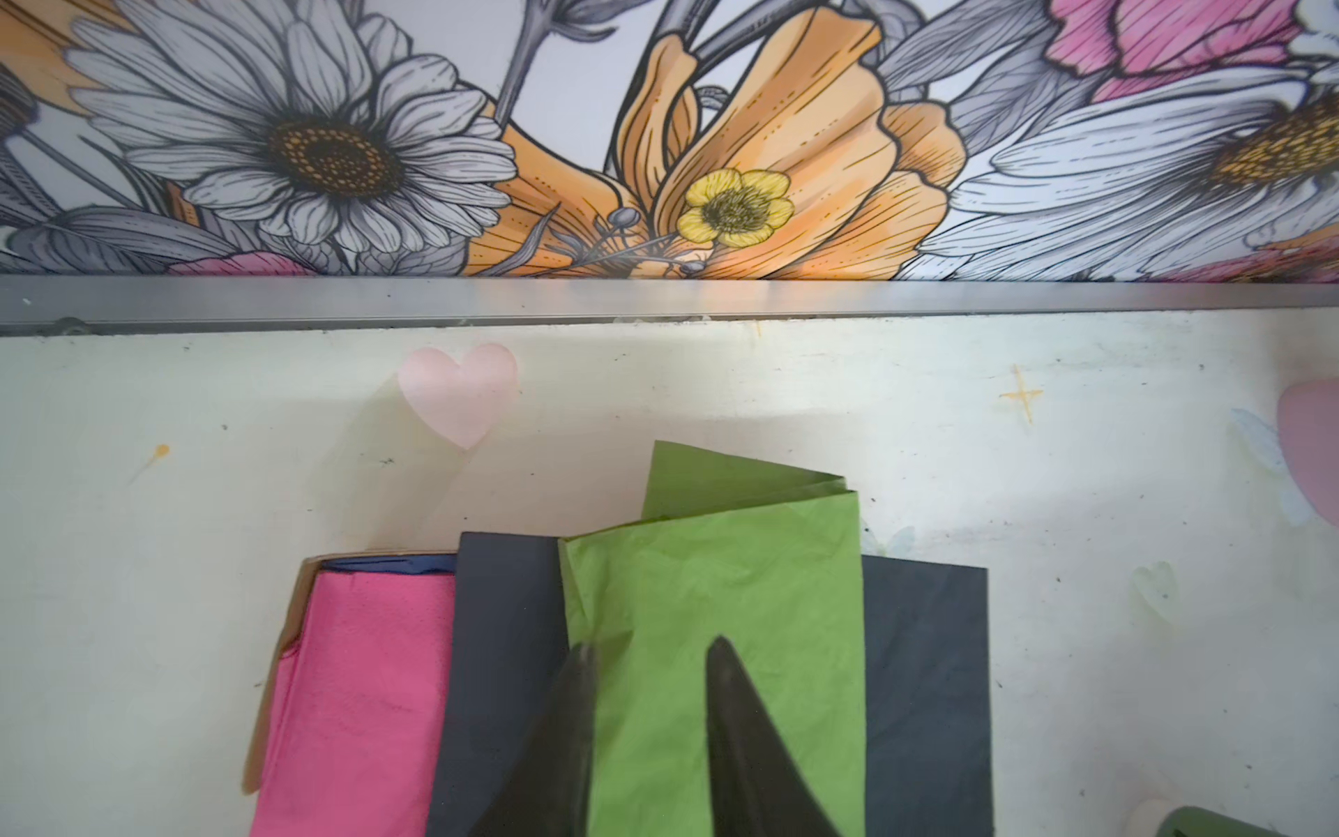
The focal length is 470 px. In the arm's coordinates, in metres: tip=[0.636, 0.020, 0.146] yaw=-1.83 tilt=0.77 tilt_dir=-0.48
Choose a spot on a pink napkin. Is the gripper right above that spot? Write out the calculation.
Pink napkin: at (360, 681)
Where the gripper would land: (611, 630)
Error right in the image ≈ -0.078 m
Error up in the image ≈ -0.015 m
Image right, in the arm's axes = (cos(yaw), sin(yaw)) = (cos(-1.83), sin(-1.83)) = (-0.256, -0.967)
Image up, in the arm's axes = (-sin(yaw), cos(yaw)) = (0.967, -0.256)
Move = error right · image right + error up · image up = -0.078 · (-0.256, -0.967) + (-0.015) · (0.967, -0.256) = (0.005, 0.079) m
Target = tip + move = (0.636, 0.020) + (0.005, 0.079) = (0.641, 0.099) m
Length of the move = √(0.005² + 0.079²) = 0.079 m
Lined up (within 0.02 m)? 0.079 ≥ 0.02, so no
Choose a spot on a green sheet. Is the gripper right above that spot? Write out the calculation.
Green sheet: at (741, 565)
Where the gripper would land: (611, 630)
Error right in the image ≈ 0.042 m
Error up in the image ≈ 0.018 m
Image right, in the arm's axes = (cos(yaw), sin(yaw)) = (cos(-1.83), sin(-1.83)) = (-0.256, -0.967)
Image up, in the arm's axes = (-sin(yaw), cos(yaw)) = (0.967, -0.256)
Move = error right · image right + error up · image up = 0.042 · (-0.256, -0.967) + 0.018 · (0.967, -0.256) = (0.007, -0.045) m
Target = tip + move = (0.636, 0.020) + (0.007, -0.045) = (0.643, -0.025) m
Length of the move = √(0.007² + (-0.045)²) = 0.046 m
Lined up (within 0.02 m)? 0.046 ≥ 0.02, so no
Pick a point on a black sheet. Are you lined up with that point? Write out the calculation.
Black sheet: at (927, 649)
Where the gripper would land: (611, 630)
Error right in the image ≈ 0.117 m
Error up in the image ≈ -0.010 m
Image right, in the arm's axes = (cos(yaw), sin(yaw)) = (cos(-1.83), sin(-1.83)) = (-0.256, -0.967)
Image up, in the arm's axes = (-sin(yaw), cos(yaw)) = (0.967, -0.256)
Move = error right · image right + error up · image up = 0.117 · (-0.256, -0.967) + (-0.010) · (0.967, -0.256) = (-0.040, -0.111) m
Target = tip + move = (0.636, 0.020) + (-0.040, -0.111) = (0.596, -0.091) m
Length of the move = √((-0.040)² + (-0.111)²) = 0.118 m
Lined up (within 0.02 m)? 0.118 ≥ 0.02, so no
